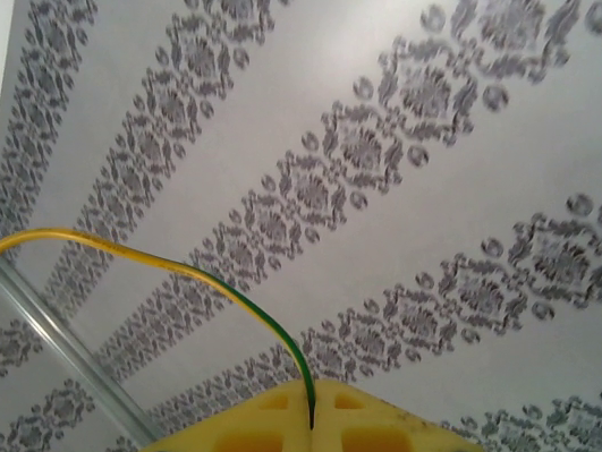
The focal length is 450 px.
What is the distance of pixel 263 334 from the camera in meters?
0.480

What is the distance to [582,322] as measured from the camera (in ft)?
0.921

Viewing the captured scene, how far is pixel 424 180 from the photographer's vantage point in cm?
29.4

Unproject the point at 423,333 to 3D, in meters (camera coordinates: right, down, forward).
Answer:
(0.099, 0.088, 0.358)

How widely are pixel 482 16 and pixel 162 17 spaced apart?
0.238 meters

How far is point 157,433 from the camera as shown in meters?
0.778

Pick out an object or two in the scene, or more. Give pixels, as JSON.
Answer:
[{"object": "thin yellow-green wire", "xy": [175, 263]}]

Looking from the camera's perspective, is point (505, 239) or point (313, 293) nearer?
point (505, 239)

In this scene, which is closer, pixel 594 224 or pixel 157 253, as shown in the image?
pixel 594 224

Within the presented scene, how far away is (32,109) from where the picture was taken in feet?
1.671

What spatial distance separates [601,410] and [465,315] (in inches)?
4.42

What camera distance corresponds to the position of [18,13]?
1.438 ft

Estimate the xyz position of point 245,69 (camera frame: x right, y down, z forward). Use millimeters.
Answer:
(-41, -114, 329)

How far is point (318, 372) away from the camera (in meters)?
0.460

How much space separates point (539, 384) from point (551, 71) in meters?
0.224

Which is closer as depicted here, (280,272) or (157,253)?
(280,272)

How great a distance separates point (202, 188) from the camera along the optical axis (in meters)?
0.417

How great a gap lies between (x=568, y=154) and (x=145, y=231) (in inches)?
16.46
